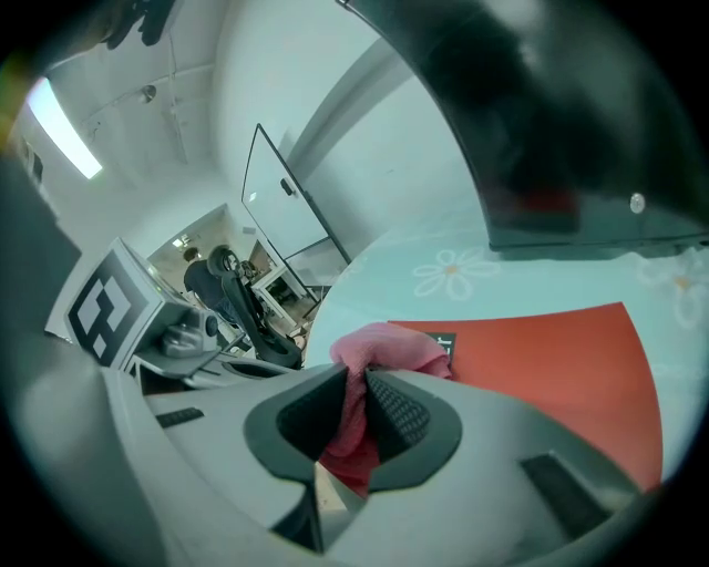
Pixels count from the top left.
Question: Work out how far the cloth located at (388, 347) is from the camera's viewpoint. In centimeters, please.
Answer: 11.2 cm

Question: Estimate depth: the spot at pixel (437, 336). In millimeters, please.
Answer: 149 mm

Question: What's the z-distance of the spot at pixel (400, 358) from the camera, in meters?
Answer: 0.111 m

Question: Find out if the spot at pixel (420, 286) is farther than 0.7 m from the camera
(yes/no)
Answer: No

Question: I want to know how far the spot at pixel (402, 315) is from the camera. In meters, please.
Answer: 0.253 m

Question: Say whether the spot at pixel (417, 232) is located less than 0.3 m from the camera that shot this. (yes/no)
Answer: No

